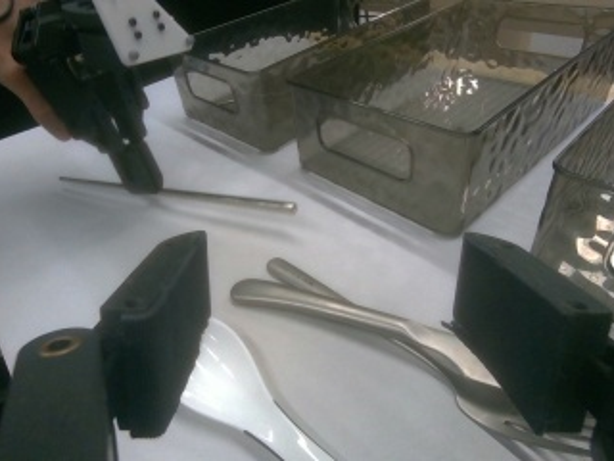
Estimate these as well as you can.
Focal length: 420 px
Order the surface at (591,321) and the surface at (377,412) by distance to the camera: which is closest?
the surface at (591,321)
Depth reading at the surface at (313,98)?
around 29.6 centimeters
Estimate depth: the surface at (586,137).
around 21.6 centimeters
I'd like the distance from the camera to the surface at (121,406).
around 6.8 centimeters
